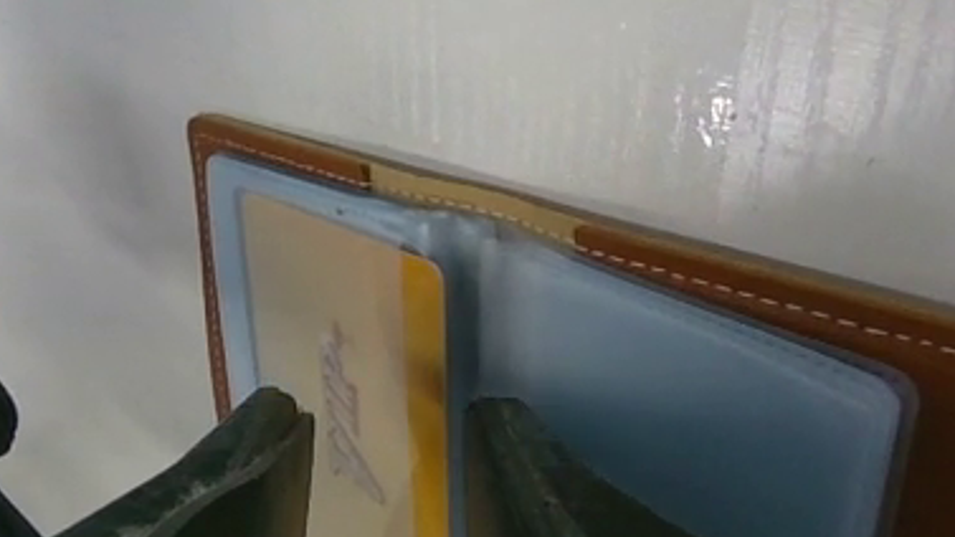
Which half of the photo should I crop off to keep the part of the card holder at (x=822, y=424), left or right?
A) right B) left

B

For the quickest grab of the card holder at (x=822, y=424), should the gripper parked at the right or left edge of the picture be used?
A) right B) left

A

